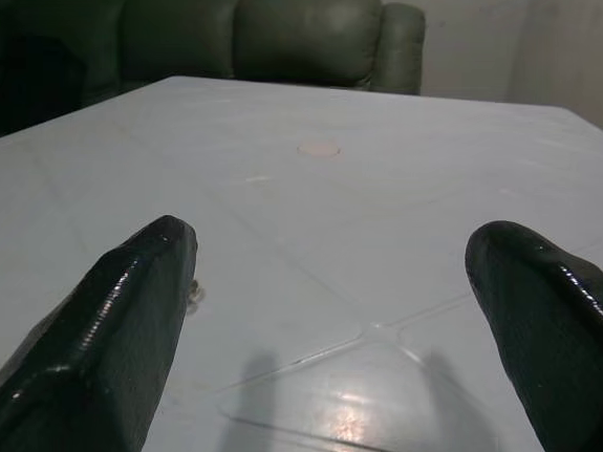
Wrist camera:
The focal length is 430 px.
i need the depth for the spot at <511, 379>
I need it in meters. about 0.087 m
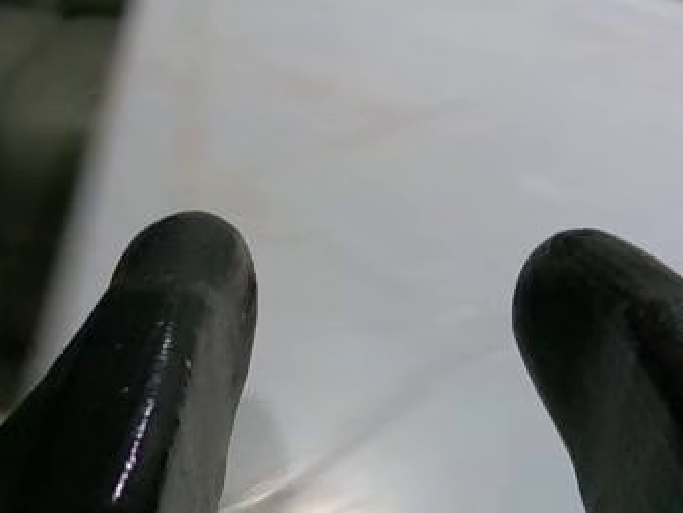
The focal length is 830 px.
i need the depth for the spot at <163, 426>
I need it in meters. about 0.062 m
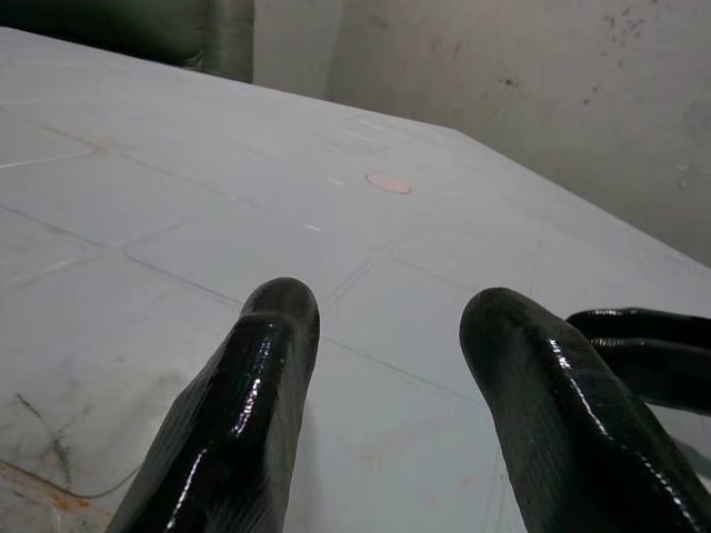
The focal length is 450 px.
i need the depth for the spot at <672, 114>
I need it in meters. about 0.836 m
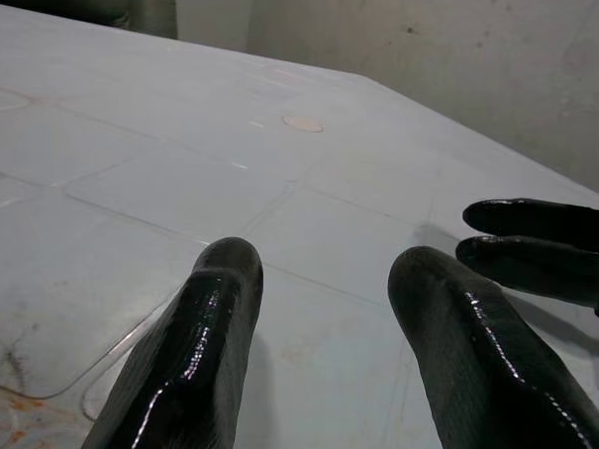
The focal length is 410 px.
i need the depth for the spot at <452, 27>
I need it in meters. about 0.893 m
